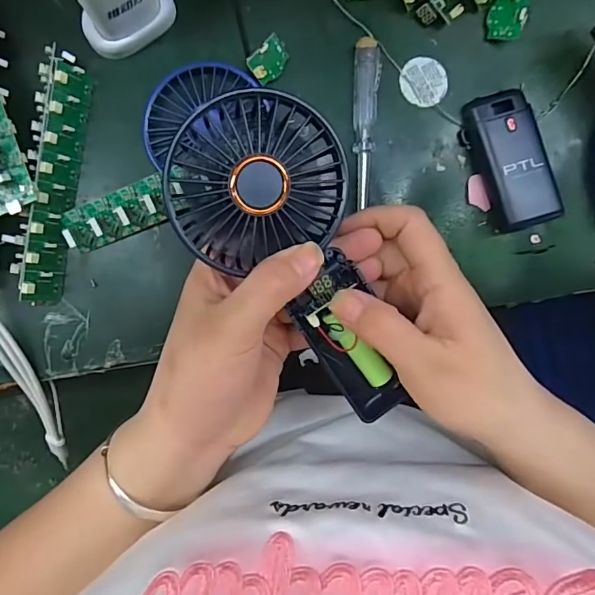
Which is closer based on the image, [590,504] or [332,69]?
[590,504]

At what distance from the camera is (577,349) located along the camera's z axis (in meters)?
0.852

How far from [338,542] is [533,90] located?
31.7cm

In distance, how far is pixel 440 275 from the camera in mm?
245

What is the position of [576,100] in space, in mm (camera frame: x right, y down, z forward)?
(191, -138, 339)

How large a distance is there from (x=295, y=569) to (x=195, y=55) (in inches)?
12.12

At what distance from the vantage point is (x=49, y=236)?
0.976 feet

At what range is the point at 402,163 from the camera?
1.083 ft

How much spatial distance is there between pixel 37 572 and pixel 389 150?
12.94 inches

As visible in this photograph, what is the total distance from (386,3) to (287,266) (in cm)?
22.3

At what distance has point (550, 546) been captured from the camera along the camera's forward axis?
8.89 inches

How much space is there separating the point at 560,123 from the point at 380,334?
0.226m

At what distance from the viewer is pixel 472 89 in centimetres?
33.5

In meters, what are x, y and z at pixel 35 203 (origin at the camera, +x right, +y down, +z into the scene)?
(-0.169, -0.060, 0.285)

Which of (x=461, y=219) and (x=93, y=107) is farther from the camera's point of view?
(x=461, y=219)

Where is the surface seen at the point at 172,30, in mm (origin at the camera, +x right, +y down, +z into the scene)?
(-87, -186, 309)

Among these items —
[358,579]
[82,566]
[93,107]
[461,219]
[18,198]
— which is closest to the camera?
[358,579]

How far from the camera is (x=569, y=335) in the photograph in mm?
858

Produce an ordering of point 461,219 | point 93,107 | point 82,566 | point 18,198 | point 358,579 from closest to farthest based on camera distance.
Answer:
1. point 358,579
2. point 82,566
3. point 18,198
4. point 93,107
5. point 461,219

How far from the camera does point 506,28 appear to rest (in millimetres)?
322

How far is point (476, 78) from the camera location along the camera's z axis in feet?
1.097

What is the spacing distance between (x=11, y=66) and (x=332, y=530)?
0.338 metres

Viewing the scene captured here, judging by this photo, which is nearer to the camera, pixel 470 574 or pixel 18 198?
pixel 470 574
